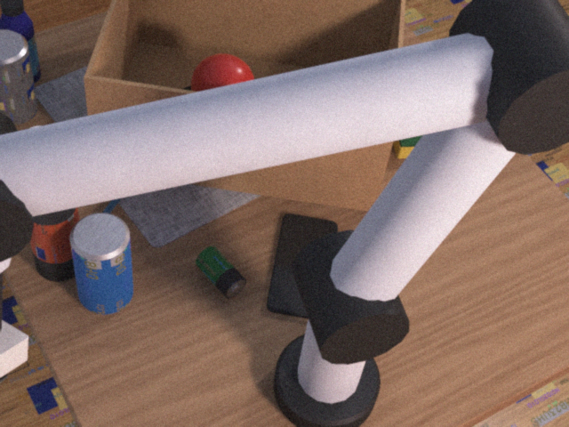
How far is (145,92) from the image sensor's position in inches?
44.38

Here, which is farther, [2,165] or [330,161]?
[330,161]

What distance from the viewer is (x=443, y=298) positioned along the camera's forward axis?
1.182 meters

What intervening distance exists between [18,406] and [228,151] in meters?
1.301

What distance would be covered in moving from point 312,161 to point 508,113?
52.5cm

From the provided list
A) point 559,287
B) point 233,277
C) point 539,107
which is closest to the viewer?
point 539,107

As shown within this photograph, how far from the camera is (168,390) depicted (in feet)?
3.513

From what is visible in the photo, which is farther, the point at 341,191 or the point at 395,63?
the point at 341,191

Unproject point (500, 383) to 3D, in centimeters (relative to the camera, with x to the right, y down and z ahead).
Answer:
(25.7, 20.3, 111.5)

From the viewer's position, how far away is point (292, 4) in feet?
4.323

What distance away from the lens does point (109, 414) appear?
3.433 feet

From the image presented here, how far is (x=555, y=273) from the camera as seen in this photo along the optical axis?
1222 mm

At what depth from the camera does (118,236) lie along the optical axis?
1046 mm

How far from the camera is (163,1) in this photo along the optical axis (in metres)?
1.342

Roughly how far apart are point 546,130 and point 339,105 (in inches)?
6.25

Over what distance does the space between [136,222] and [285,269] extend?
0.669 ft

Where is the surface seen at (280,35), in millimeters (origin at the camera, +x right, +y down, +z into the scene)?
(-6, -260, 1365)
